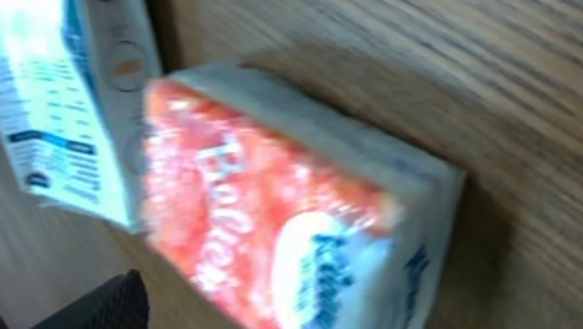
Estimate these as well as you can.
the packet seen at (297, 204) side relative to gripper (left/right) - left
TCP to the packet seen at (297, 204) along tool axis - 2 centimeters
